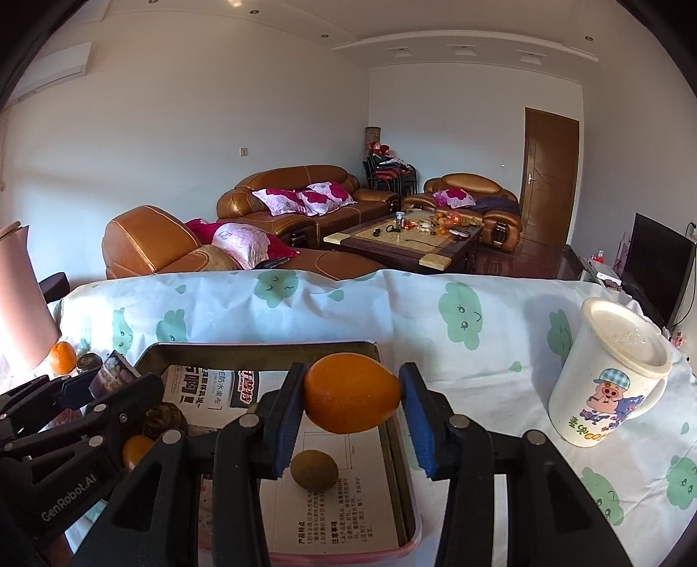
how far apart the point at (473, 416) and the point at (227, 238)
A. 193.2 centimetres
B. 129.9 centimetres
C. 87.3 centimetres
B

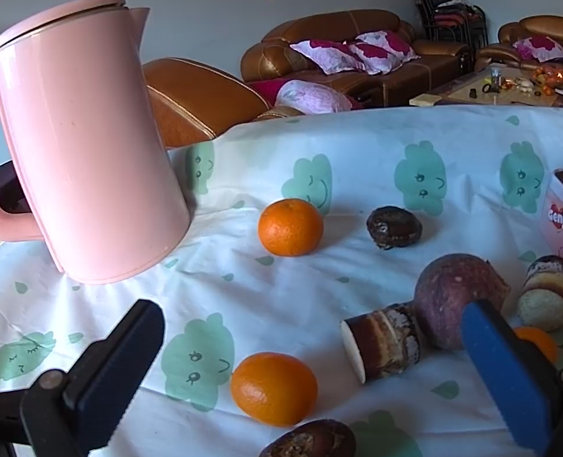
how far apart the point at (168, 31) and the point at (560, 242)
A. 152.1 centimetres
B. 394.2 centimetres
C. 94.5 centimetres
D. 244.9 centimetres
D

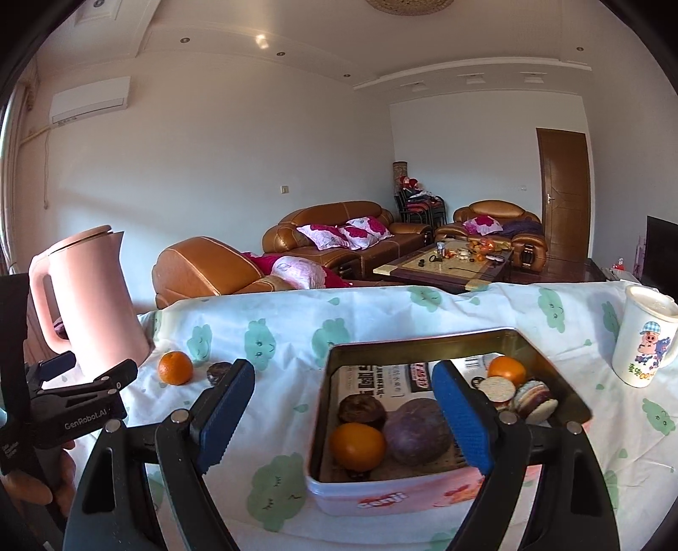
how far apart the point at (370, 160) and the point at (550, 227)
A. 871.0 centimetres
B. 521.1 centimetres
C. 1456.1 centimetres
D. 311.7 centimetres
D

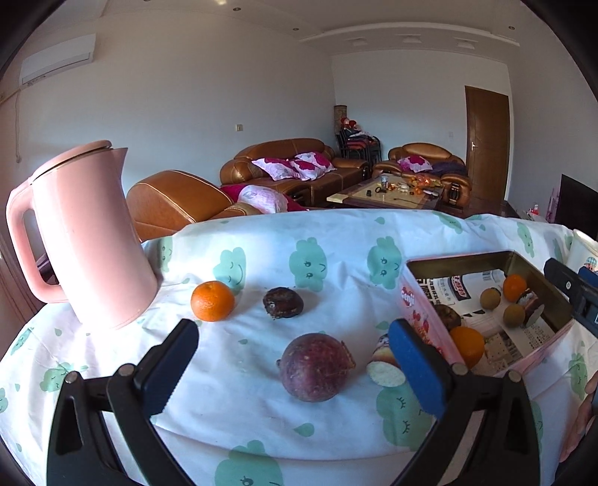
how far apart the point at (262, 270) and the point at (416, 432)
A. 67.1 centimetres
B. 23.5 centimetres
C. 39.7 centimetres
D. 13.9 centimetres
B

